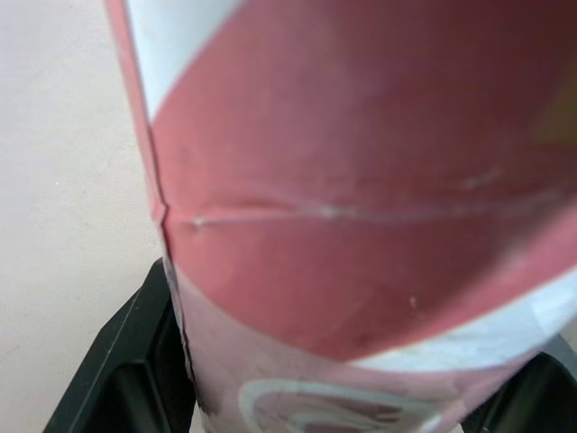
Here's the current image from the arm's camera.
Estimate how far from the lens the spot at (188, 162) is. 0.065 m.
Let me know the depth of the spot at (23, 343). 0.112 m.
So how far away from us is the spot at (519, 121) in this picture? 0.045 m.
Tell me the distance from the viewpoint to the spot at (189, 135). 0.064 m.
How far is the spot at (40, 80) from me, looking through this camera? 0.149 m.
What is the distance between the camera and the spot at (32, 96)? 0.146 m.
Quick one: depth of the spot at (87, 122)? 0.144 m.
